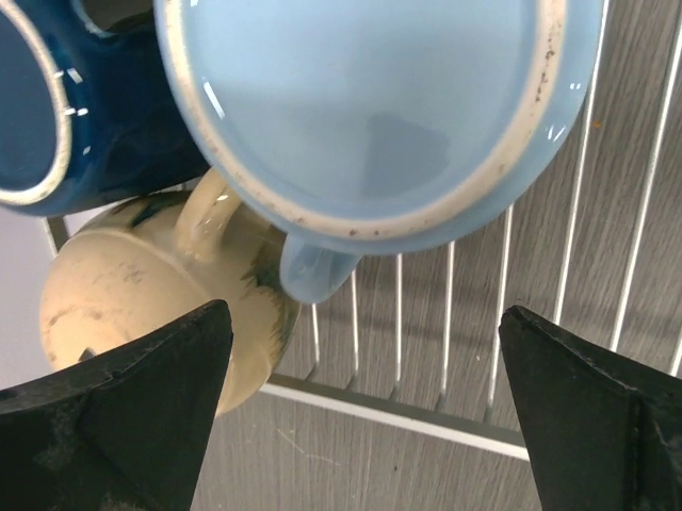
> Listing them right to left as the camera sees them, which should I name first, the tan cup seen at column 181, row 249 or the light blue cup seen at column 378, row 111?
The light blue cup
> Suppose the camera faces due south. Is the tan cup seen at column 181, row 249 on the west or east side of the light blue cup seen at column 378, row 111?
East
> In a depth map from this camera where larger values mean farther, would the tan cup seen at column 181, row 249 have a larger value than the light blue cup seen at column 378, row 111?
Yes
